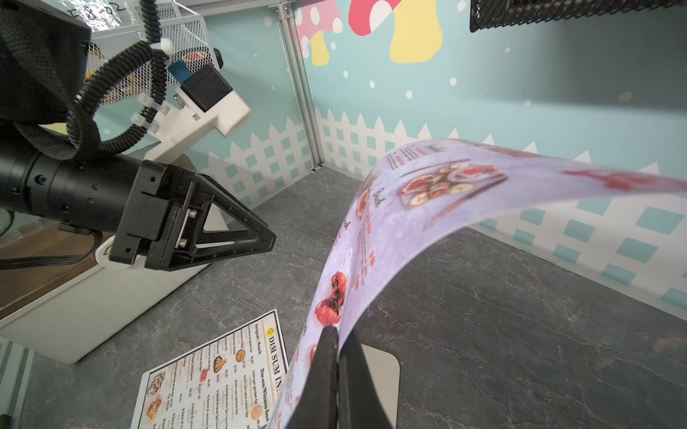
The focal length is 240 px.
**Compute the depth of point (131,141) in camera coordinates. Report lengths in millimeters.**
182mm

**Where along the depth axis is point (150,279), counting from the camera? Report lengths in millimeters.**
427mm

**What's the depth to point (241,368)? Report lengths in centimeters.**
34.5cm

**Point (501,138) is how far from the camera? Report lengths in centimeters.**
39.4cm

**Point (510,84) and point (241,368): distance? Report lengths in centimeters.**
54.9cm

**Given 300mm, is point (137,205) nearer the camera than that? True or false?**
True

